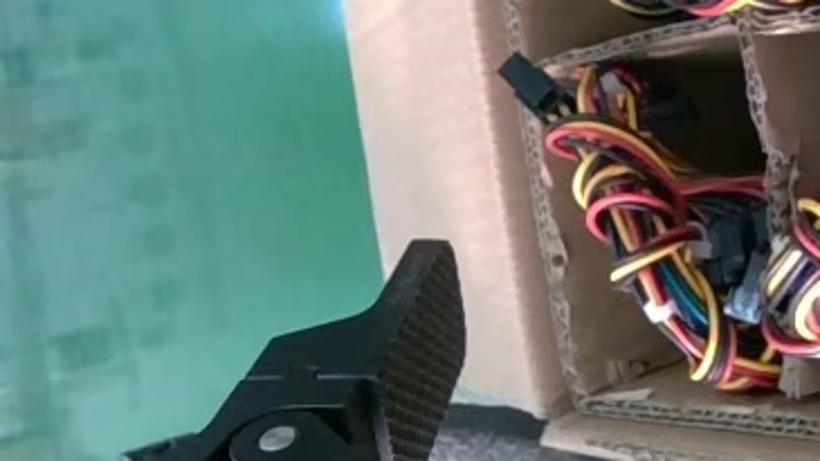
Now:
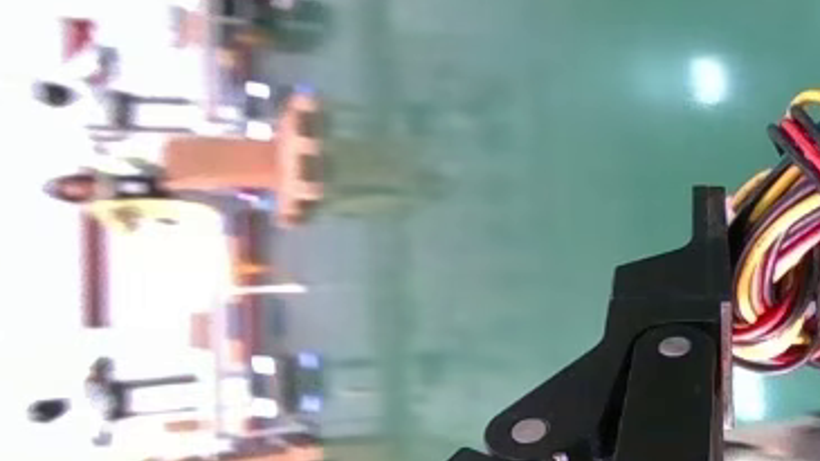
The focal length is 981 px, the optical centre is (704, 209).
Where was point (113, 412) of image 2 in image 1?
out of view
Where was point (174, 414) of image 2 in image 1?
out of view
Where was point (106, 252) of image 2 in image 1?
out of view
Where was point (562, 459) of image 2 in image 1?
on the gripper
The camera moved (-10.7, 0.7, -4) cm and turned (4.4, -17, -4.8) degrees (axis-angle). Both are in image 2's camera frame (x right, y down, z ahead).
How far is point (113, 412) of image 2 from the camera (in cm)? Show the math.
Same point in image 1: out of view, so can't triangulate
Depth by eye ≈ 619.4 cm
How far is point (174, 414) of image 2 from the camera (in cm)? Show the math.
Same point in image 1: out of view, so can't triangulate
Depth by eye ≈ 629.9 cm
